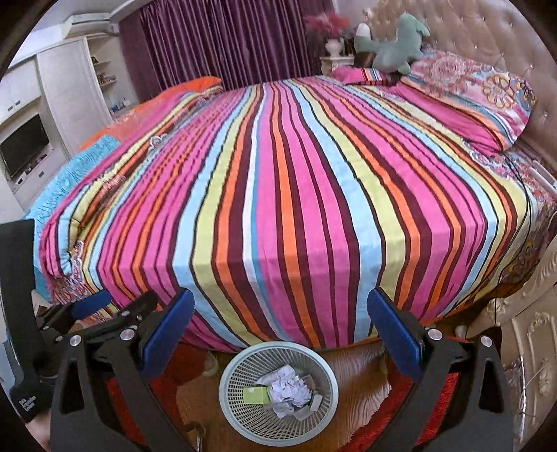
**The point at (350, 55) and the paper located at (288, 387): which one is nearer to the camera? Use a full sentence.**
Checking the point at (350, 55) against the paper located at (288, 387), the one with less depth is the paper located at (288, 387).

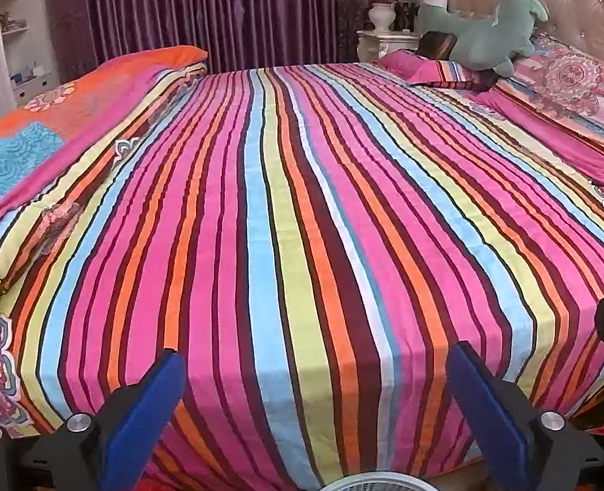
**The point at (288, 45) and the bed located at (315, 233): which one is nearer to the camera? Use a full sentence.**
Checking the point at (288, 45) against the bed located at (315, 233), the one with less depth is the bed located at (315, 233).

